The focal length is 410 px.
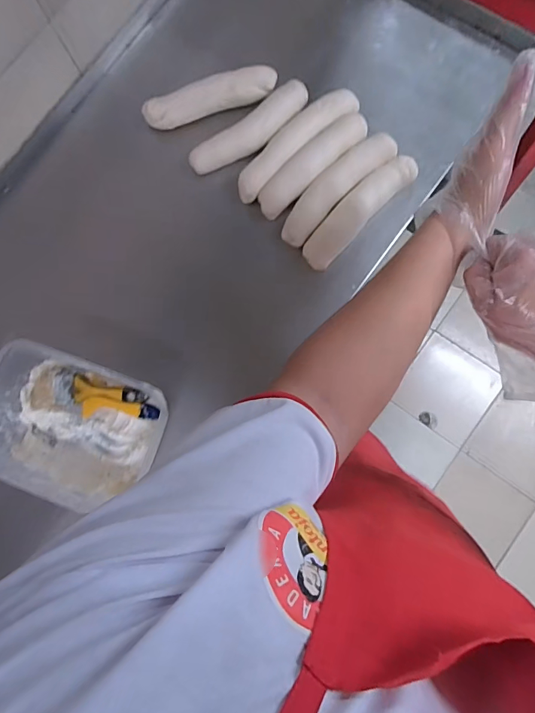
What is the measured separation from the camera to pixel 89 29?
0.718 meters

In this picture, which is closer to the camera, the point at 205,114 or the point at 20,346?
the point at 20,346

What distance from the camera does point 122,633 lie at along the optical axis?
149mm

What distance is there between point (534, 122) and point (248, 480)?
1.428m

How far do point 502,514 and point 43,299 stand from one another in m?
1.528

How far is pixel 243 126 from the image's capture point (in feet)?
2.217

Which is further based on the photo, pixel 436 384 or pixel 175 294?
pixel 436 384

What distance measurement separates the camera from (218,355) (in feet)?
2.608

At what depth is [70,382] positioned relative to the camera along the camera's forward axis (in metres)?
0.622

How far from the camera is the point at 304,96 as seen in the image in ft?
2.261

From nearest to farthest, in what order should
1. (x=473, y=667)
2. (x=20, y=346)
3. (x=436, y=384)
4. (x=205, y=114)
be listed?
(x=473, y=667) → (x=20, y=346) → (x=205, y=114) → (x=436, y=384)

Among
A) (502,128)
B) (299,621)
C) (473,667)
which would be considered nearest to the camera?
(299,621)

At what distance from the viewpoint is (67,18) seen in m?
0.681

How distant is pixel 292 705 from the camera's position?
156mm

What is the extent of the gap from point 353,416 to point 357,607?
0.161m

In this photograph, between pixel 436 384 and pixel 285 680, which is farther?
pixel 436 384

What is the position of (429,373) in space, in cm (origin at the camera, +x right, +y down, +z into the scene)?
(56.8, 6.2, 142.1)

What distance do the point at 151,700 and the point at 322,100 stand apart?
77.4cm

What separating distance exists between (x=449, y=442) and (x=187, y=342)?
1079 mm

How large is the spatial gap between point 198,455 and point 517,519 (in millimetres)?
1481

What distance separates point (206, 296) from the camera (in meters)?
0.777

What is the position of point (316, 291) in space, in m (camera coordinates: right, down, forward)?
(0.090, -0.118, 0.752)

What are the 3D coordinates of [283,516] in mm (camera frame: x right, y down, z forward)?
(9, 88, 221)
